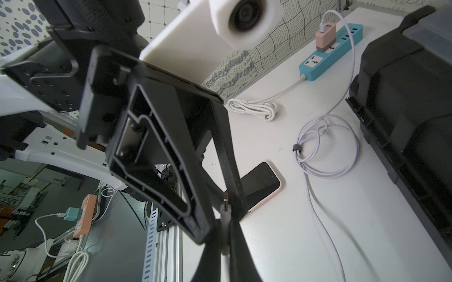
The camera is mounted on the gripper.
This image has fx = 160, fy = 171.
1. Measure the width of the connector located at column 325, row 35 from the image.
Approx. 5.5 cm.
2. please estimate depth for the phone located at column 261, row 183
Approx. 36.5 cm.
